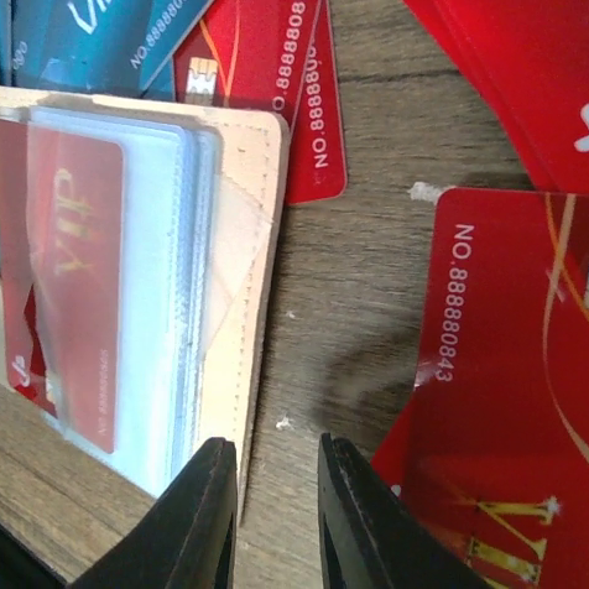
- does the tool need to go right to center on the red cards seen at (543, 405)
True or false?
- True.
